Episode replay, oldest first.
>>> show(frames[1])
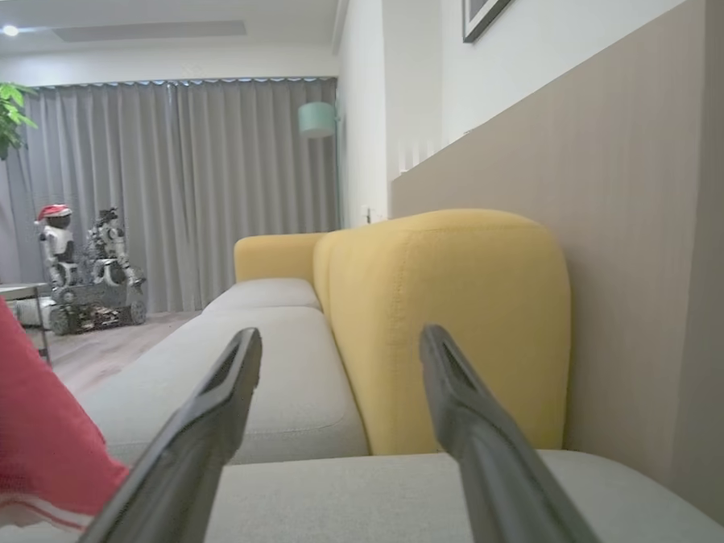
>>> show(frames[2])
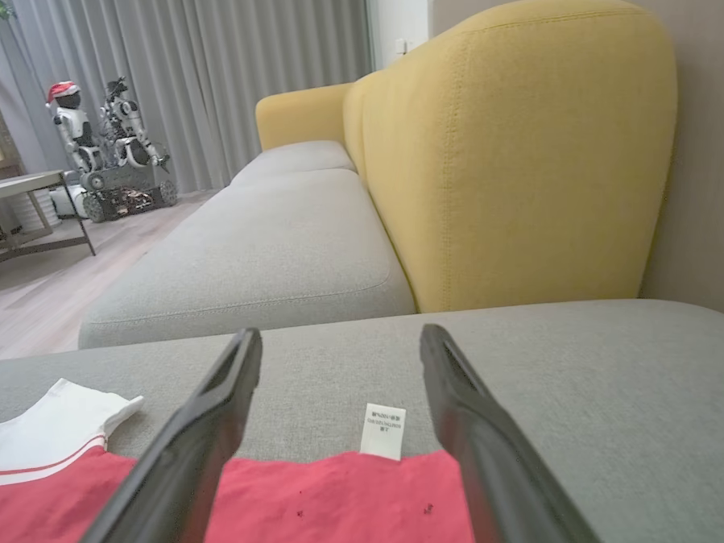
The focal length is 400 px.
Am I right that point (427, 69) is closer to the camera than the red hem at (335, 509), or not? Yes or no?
no

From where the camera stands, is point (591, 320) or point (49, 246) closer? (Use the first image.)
Should be point (591, 320).

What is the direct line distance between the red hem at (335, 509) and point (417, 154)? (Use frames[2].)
The distance is about 0.48 meters.

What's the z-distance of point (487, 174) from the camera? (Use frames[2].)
Looks like 0.50 meters.

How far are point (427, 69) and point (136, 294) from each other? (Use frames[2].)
Looks like 0.56 meters.

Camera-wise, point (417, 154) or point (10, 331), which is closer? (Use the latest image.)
Point (417, 154) is in front.

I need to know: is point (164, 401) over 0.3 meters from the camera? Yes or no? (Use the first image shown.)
yes

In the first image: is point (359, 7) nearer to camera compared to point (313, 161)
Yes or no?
yes

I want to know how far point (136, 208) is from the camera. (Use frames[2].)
Maybe 3.04 meters.

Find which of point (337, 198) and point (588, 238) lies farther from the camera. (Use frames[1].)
Point (337, 198), by depth.

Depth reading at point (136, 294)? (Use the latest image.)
About 0.64 meters from the camera.

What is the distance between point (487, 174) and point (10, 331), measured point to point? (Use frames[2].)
Roughly 1.72 meters in a straight line.

